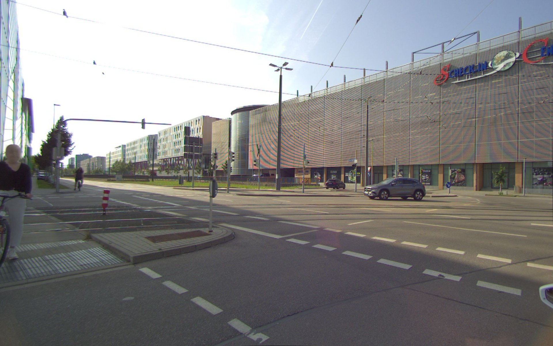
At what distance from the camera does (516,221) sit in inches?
370

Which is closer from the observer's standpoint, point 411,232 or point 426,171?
point 411,232

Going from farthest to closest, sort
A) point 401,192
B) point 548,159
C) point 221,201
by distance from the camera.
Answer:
1. point 548,159
2. point 401,192
3. point 221,201

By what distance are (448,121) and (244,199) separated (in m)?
46.9

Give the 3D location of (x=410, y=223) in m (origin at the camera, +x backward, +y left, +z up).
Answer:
(-8.52, -3.96, -1.41)

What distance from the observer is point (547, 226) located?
853 cm

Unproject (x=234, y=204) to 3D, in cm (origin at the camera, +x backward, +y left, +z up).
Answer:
(-1330, 210, -134)

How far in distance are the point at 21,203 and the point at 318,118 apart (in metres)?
70.1

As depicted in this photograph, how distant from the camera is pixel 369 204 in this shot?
14613mm

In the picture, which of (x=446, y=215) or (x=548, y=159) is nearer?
(x=446, y=215)

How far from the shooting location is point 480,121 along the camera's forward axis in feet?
151

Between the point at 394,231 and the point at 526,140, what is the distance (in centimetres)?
4812

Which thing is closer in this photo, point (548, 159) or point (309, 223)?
point (309, 223)

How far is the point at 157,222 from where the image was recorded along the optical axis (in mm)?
8024

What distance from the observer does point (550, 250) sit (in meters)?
5.56

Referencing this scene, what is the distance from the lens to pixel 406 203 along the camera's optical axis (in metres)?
15.6

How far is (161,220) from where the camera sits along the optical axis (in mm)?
8223

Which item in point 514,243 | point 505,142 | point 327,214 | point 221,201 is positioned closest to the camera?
point 514,243

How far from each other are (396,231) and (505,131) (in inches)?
1907

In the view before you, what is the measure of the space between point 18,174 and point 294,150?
247ft

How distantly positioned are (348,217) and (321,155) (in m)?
62.4

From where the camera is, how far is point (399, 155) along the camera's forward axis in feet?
183

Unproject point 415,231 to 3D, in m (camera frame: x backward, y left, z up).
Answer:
(-7.46, -3.60, -1.42)
